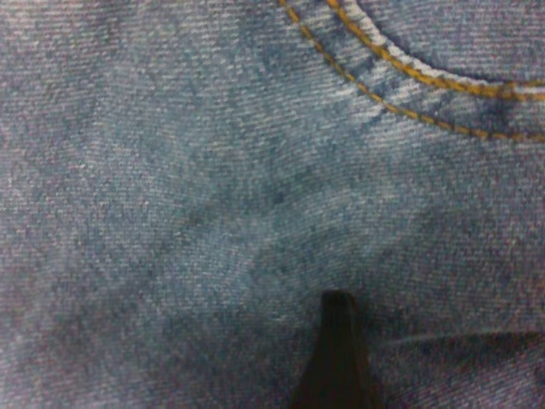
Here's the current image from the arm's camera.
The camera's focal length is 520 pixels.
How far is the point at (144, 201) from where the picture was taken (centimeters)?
12.4 centimeters
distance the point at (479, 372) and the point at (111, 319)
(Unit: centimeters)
8.5 centimeters
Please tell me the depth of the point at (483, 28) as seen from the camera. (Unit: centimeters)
11.2 centimeters
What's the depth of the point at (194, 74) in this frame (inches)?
4.7 inches
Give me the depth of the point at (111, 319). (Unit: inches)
5.0 inches
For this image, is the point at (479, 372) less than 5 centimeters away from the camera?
no
